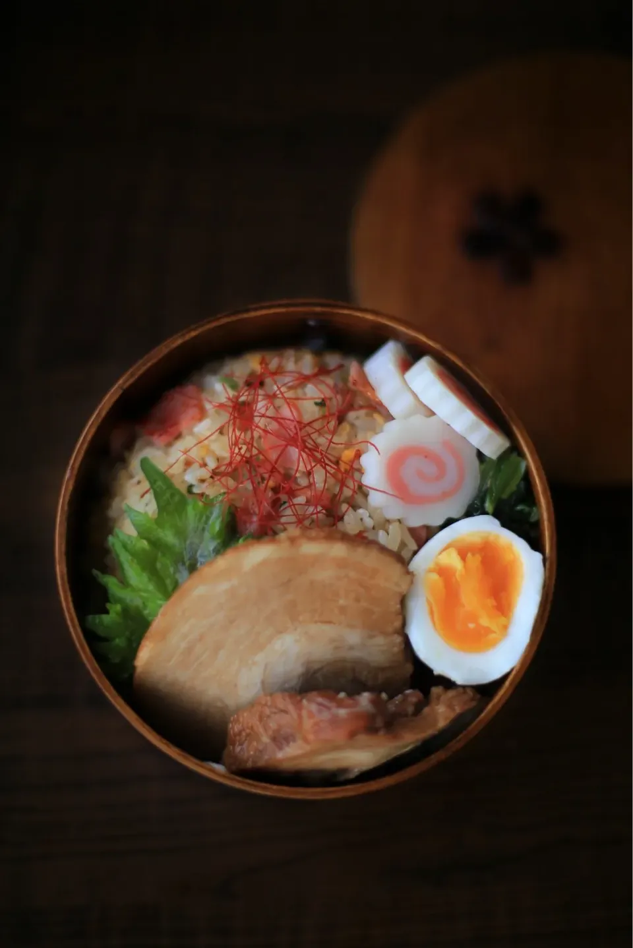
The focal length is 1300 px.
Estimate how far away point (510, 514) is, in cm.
38.6
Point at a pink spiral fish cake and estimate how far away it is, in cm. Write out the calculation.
Position in the image: (420, 471)
Endpoints: (361, 458), (478, 484)
Apparent span = √((478 - 361)² + (484 - 458)²) = 120 px
True span ≈ 3.5 cm
Depth = focal length × true span / apparent span = 1300 × 3.5 / 120 = 37.9 cm
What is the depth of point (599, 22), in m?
0.510
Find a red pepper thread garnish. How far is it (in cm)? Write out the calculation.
Position in the image: (283, 449)
Endpoints: (277, 360), (285, 525)
Apparent span = √((285 - 277)² + (525 - 360)²) = 165 px
True span ≈ 5.0 cm
Depth = focal length × true span / apparent span = 1300 × 5.0 / 165 = 39.4 cm
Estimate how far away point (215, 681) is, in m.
0.363
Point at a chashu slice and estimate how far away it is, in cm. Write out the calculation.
Position in the image: (274, 632)
Endpoints: (136, 689), (410, 575)
Apparent span = √((410 - 136)² + (689 - 575)²) = 297 px
True span ≈ 8.2 cm
Depth = focal length × true span / apparent span = 1300 × 8.2 / 297 = 35.9 cm
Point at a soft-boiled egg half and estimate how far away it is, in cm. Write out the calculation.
Position in the image: (474, 599)
Endpoints: (457, 683), (489, 517)
Apparent span = √((489 - 457)² + (683 - 517)²) = 169 px
True span ≈ 4.7 cm
Depth = focal length × true span / apparent span = 1300 × 4.7 / 169 = 36.2 cm
